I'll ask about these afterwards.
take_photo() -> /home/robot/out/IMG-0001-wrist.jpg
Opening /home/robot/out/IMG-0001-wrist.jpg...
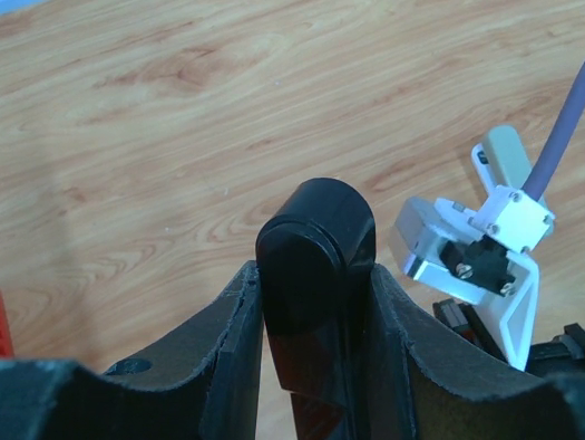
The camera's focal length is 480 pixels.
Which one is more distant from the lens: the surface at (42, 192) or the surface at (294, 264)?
surface at (42, 192)
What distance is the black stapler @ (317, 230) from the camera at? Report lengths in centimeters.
11.8
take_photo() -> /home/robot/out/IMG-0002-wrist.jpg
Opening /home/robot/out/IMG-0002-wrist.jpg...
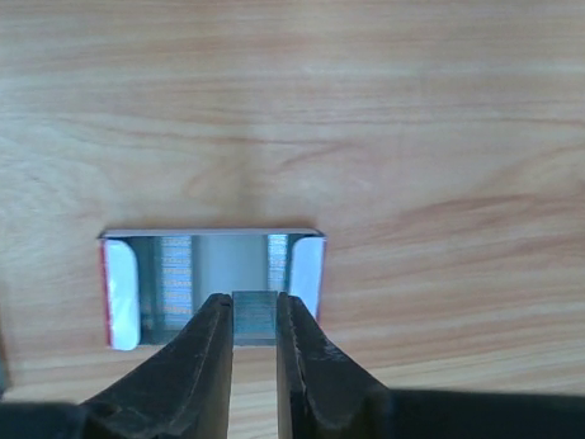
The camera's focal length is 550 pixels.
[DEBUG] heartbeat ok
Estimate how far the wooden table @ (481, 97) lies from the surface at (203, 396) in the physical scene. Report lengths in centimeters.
13.6
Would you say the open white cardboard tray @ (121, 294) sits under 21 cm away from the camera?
yes
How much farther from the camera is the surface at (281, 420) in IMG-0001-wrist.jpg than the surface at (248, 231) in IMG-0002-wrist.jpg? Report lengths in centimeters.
22.4
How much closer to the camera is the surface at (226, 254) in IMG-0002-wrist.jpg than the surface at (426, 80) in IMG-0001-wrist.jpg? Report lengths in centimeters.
30.8
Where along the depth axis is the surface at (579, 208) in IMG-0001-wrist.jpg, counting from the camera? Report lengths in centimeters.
43.1
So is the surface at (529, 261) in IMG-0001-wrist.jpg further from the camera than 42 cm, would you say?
no
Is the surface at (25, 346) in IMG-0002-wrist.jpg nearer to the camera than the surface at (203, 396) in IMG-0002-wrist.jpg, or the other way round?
surface at (203, 396) in IMG-0002-wrist.jpg
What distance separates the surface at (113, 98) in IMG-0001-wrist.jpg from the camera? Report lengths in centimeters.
50.1
